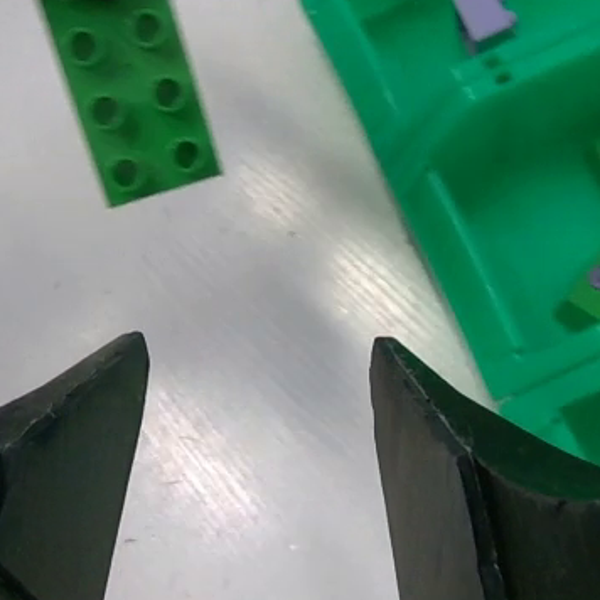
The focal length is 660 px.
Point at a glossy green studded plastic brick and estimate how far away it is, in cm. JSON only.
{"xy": [132, 69], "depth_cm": 16.1}
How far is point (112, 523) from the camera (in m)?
0.124
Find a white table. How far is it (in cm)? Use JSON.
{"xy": [283, 230], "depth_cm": 35.7}
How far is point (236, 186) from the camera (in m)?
0.372
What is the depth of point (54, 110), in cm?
42.1
